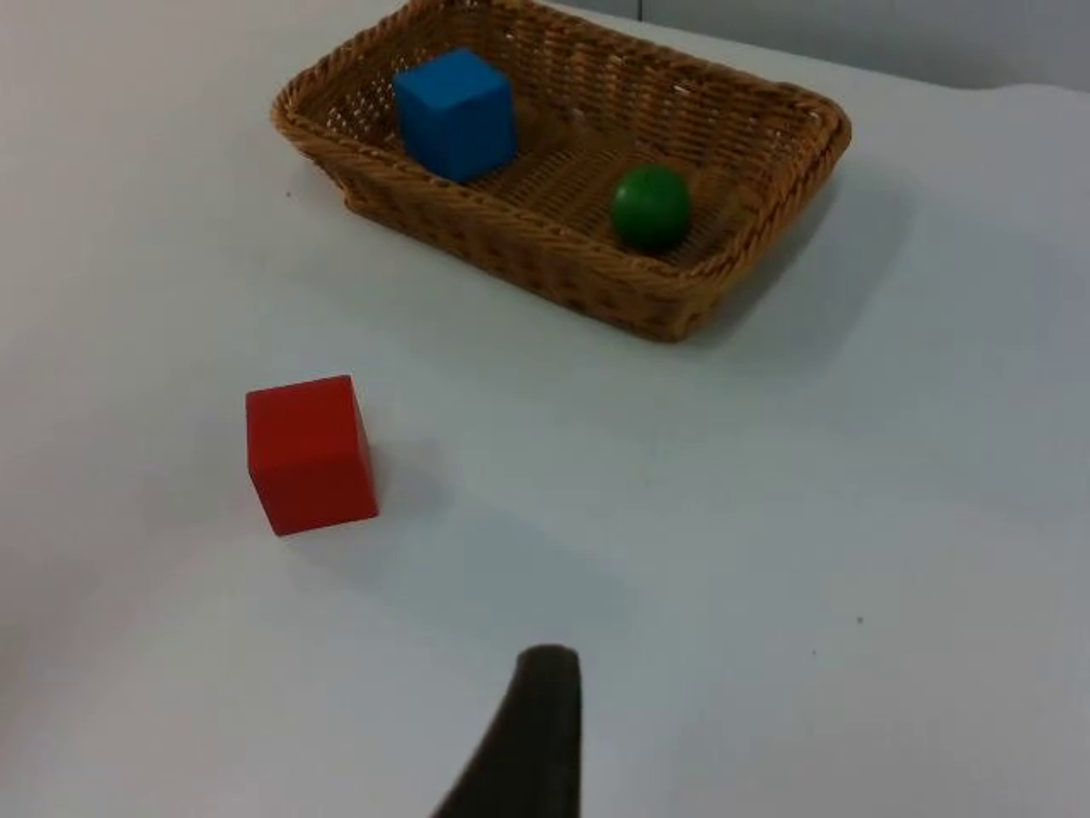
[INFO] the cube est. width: 5.1 cm
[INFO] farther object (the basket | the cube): The basket
